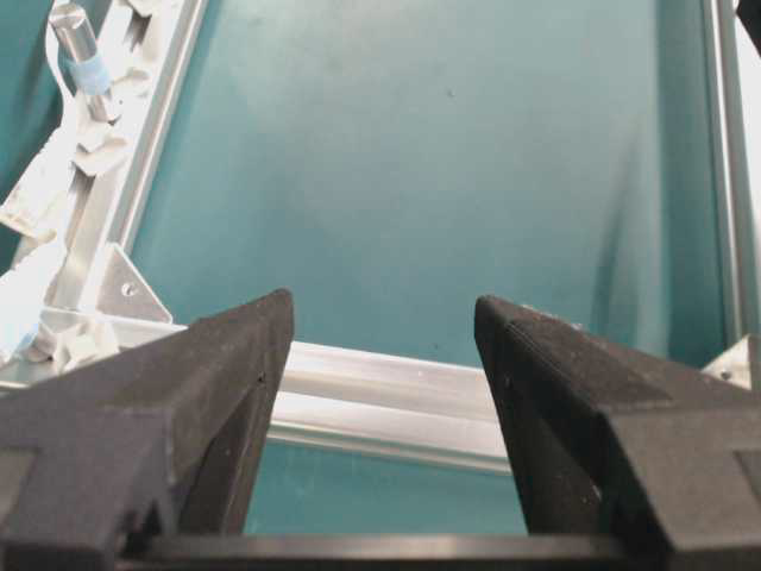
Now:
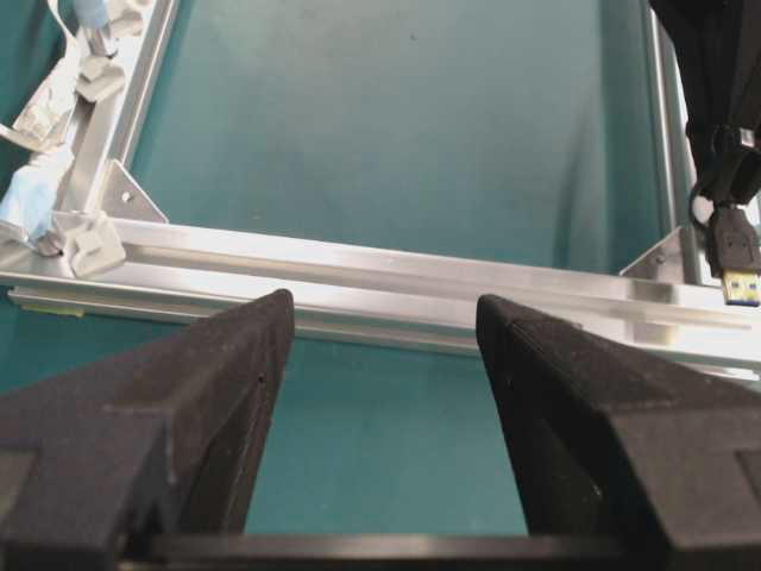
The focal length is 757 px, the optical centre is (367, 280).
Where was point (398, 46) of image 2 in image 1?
[433, 104]
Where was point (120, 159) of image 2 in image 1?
[120, 243]
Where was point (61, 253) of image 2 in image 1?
[50, 359]
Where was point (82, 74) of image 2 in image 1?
[80, 144]
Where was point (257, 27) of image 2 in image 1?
[277, 79]
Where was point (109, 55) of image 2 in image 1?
[111, 120]
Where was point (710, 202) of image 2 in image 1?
out of view
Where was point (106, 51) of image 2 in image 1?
[107, 116]
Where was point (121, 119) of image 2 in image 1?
[123, 194]
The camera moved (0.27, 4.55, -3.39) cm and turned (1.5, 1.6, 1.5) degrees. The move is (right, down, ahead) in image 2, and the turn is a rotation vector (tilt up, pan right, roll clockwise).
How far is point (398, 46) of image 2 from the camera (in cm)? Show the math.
Same point in image 1: (433, 104)
Lens distortion: small
Without the rotation = (433, 104) rotated by (-1.5, -1.6, -1.5) degrees = (407, 124)
Parallax in y = 124 - 46 = 78 px
Pixels from centre = 124 - 280 = -156 px
Depth = (focal length × move down - pixels from centre × move ahead) / parallax = (757 × 4.55 - (-156) × (-3.39)) / 78 = (3444.35 - 528.84) / 78 = 2915.51 / 78 = 37.4 cm
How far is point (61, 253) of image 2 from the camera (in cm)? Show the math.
Same point in image 1: (50, 359)
Lens distortion: small
Without the rotation = (50, 359) rotated by (-1.5, -1.6, -1.5) degrees = (26, 389)
Parallax in y = 389 - 253 = 136 px
Pixels from centre = 389 - 280 = 109 px
Depth = (focal length × move down - pixels from centre × move ahead) / parallax = (757 × 4.55 - 109 × (-3.39)) / 136 = (3444.35 - (-369.51)) / 136 = 3813.86 / 136 = 28.0 cm
